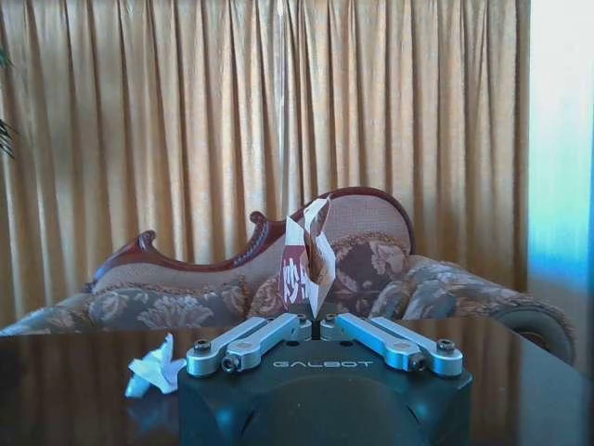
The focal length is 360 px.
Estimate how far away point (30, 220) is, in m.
2.344
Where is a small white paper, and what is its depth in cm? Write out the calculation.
Pixel: (155, 369)
Edges: (143, 358), (168, 392)
Span in the image = sqrt((168 - 143)**2 + (392 - 358)**2) = 42 px
True span ~ 5.4 cm
Depth = focal length * true span / span in the image = 360 * 5.4 / 42 = 46.3 cm
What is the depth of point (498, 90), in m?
2.415
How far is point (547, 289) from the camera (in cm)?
192.2
